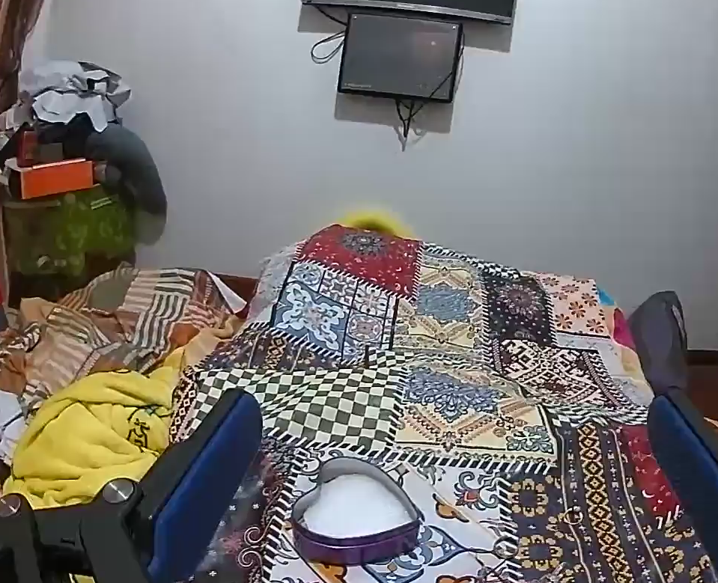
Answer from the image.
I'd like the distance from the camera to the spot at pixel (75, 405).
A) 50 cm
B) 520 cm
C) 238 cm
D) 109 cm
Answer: A) 50 cm
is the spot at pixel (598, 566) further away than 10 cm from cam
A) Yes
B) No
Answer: A) Yes
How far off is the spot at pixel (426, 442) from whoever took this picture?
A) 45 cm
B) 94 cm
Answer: A) 45 cm
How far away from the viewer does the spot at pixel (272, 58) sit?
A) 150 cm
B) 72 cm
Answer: A) 150 cm
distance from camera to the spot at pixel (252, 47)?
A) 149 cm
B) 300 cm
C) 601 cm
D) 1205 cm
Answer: A) 149 cm
